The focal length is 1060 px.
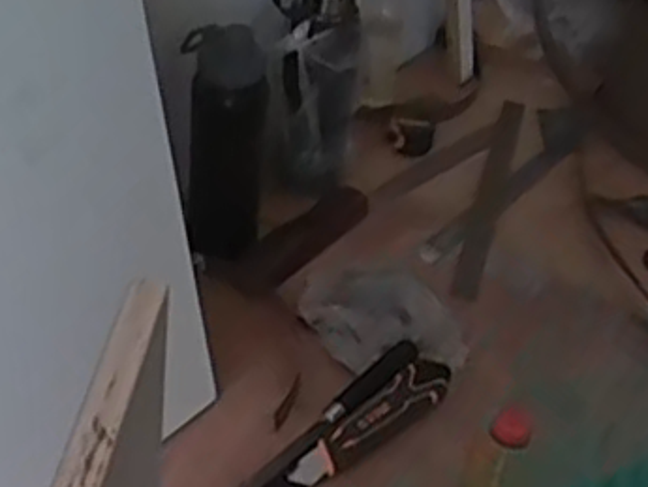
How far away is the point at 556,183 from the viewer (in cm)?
134.8

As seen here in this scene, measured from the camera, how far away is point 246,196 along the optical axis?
1.169m

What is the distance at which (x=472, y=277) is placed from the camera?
1.178 metres

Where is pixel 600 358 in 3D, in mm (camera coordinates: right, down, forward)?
(279, 116, 1076)

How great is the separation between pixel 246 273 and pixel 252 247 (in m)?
0.030

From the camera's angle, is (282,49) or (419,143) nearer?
(282,49)

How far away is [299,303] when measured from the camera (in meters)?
1.131

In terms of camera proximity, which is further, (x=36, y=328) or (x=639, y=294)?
(x=639, y=294)

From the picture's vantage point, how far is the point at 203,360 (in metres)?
0.991

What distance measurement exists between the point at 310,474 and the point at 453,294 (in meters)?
0.290

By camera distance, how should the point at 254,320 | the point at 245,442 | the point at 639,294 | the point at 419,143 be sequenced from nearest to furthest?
the point at 245,442
the point at 254,320
the point at 639,294
the point at 419,143

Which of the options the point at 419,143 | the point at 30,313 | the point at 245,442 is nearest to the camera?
the point at 30,313

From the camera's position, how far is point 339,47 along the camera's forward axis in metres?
1.203

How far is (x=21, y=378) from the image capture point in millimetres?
876

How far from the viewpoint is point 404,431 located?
1.000 metres

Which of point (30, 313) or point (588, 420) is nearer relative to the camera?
point (30, 313)

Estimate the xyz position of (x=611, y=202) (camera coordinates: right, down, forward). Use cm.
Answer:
(36.6, -5.3, 135.6)

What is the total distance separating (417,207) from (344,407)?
0.368m

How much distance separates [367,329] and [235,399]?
0.166 metres

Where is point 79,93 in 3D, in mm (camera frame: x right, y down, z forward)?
(-190, -117, 827)

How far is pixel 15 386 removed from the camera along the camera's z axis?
2.870 feet

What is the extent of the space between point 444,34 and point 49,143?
84.5 cm

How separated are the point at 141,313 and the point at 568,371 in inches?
24.68
